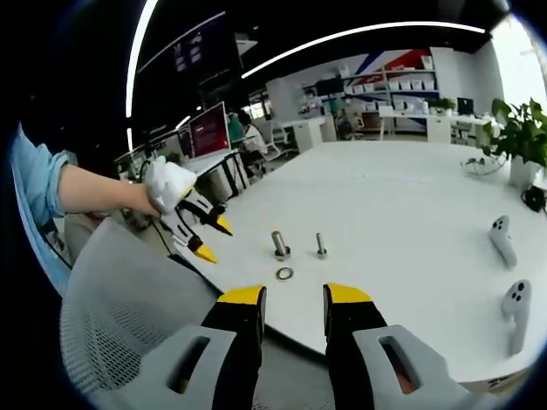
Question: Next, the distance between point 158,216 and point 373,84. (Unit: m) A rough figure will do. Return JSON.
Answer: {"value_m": 6.60}

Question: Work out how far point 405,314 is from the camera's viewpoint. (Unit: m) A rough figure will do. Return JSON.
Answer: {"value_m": 0.19}

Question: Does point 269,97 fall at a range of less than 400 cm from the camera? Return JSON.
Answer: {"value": false}

